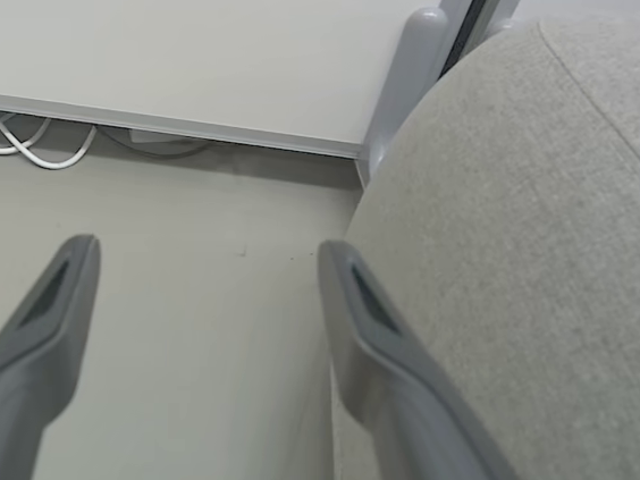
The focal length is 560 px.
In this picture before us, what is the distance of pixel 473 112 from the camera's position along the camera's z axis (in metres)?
0.272

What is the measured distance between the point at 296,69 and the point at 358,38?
0.068 meters

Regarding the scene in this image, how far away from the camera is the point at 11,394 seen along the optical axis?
0.218 ft

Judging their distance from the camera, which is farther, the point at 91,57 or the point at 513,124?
the point at 91,57

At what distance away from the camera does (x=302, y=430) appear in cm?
46.3

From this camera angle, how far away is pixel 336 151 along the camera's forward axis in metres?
0.658

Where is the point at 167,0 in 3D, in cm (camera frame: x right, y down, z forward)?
(-14.6, -23.2, 51.3)

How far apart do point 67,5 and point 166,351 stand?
349 mm

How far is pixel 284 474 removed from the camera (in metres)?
0.432

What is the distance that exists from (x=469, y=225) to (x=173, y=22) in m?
0.413

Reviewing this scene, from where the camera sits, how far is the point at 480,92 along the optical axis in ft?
0.910

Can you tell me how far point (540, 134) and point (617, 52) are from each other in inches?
2.19

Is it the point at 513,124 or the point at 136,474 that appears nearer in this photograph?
the point at 513,124

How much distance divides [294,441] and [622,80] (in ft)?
1.129

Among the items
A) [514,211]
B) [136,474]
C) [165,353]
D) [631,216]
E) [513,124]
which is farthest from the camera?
[165,353]

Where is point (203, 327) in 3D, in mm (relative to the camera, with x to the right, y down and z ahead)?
(-108, 81, 509)

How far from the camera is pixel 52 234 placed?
0.539 m

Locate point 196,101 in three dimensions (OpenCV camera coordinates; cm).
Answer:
(-13.4, -15.2, 59.1)

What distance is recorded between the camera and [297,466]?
0.440 metres

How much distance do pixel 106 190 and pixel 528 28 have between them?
1.535 feet

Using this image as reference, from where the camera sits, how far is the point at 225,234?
606 mm

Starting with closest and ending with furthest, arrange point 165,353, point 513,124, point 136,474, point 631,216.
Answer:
1. point 631,216
2. point 513,124
3. point 136,474
4. point 165,353
